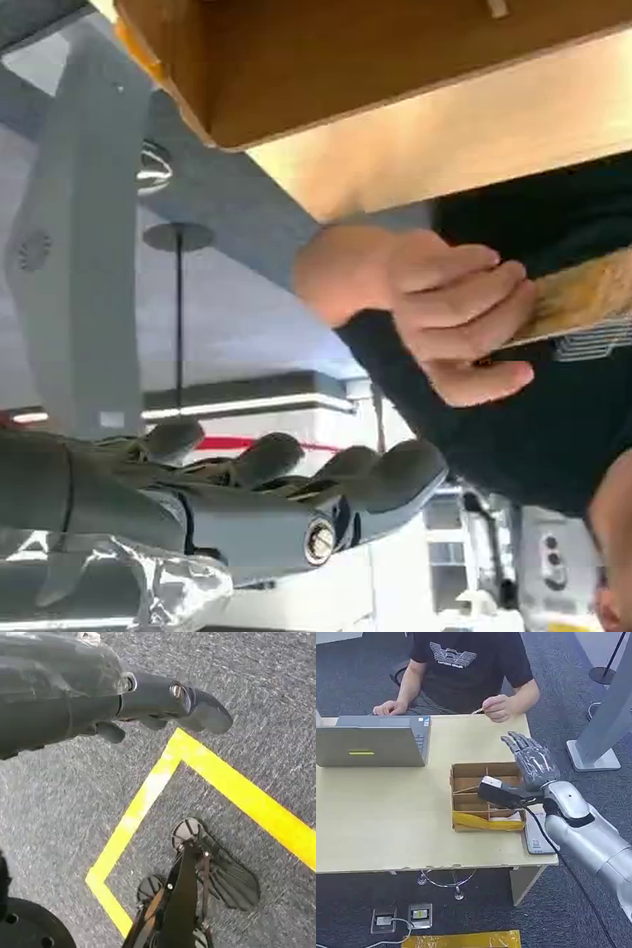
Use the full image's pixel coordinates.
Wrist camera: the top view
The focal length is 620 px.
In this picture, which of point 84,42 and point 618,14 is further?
point 84,42

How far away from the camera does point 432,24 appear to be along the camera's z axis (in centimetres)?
18.6

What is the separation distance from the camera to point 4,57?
1340 mm

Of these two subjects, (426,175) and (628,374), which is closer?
(426,175)

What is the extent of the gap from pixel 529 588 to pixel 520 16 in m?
1.83

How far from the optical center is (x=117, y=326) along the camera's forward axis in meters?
1.25

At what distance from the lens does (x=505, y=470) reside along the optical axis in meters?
0.71

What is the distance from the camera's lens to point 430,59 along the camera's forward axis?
184 millimetres

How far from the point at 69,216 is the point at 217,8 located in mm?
1074

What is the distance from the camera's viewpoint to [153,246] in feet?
8.36

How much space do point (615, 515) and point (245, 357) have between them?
4.47 metres

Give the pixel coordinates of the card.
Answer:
[586,293]

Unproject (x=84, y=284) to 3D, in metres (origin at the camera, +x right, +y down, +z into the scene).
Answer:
(-0.462, -0.063, 1.192)

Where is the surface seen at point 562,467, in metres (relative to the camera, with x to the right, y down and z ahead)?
(0.270, 0.167, 0.710)

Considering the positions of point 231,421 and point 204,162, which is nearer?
point 204,162

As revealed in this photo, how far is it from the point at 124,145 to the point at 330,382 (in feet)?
15.18

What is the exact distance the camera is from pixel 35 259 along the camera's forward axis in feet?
3.98

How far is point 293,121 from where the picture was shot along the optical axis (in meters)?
0.20
